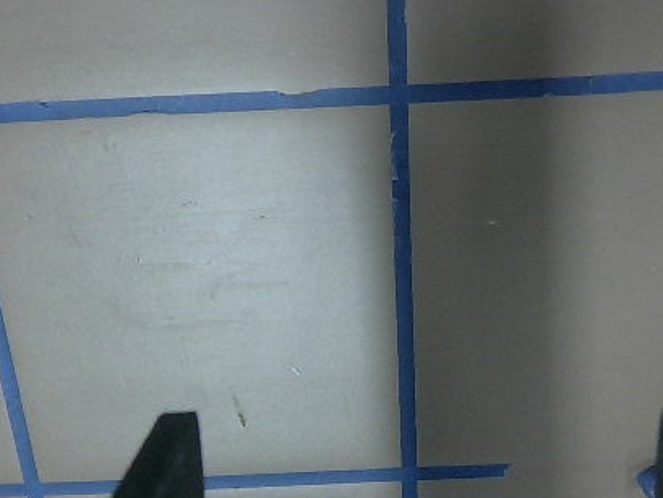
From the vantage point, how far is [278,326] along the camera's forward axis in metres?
0.451

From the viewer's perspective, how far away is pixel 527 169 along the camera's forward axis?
0.412 m

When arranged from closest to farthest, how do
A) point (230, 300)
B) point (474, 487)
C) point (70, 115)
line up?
point (70, 115)
point (230, 300)
point (474, 487)

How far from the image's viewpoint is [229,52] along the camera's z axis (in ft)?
1.306

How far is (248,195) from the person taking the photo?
1.392 ft

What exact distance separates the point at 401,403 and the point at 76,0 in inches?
11.40

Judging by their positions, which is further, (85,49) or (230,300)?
(230,300)

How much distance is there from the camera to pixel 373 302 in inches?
17.45

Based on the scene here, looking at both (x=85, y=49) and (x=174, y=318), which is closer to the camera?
(x=85, y=49)

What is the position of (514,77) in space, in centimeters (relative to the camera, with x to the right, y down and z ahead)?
(9.7, -9.1, 39.5)

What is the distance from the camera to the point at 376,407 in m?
0.467

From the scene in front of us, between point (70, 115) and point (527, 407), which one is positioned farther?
point (527, 407)

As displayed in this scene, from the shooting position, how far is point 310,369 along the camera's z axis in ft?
1.509

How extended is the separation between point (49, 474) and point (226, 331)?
155mm

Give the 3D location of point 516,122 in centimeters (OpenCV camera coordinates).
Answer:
(10.0, -6.8, 40.4)

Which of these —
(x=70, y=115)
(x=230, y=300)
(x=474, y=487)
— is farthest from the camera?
(x=474, y=487)

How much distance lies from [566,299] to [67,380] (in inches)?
11.92

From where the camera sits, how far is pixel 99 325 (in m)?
0.456

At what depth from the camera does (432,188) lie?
0.418 meters

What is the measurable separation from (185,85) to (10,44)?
9.2cm

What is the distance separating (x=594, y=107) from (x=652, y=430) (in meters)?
0.209

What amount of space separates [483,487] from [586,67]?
0.268m

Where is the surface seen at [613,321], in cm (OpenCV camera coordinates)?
(16.7, 4.3, 44.0)
